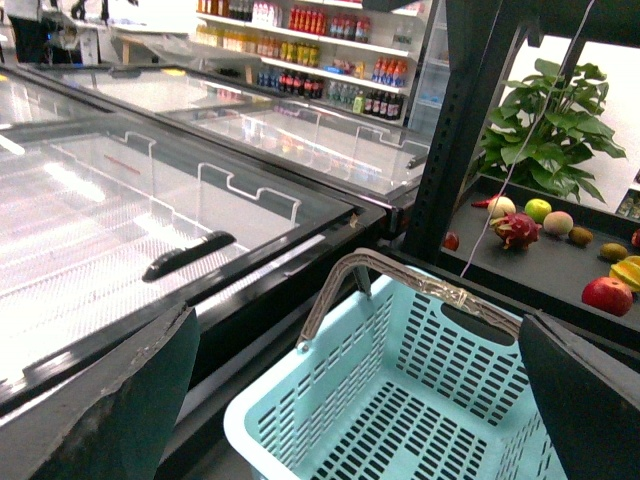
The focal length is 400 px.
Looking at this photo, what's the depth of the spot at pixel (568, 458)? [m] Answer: 0.084 meters.
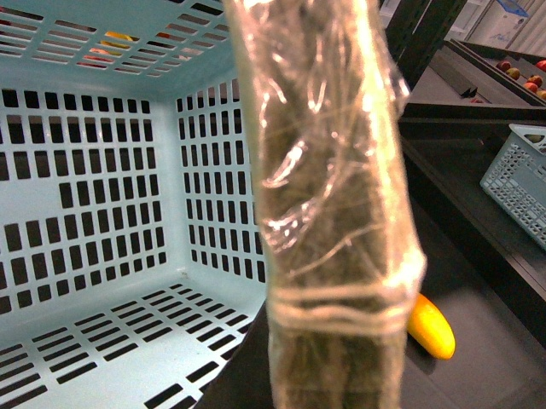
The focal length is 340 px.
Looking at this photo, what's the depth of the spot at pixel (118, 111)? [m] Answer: 0.310 meters.
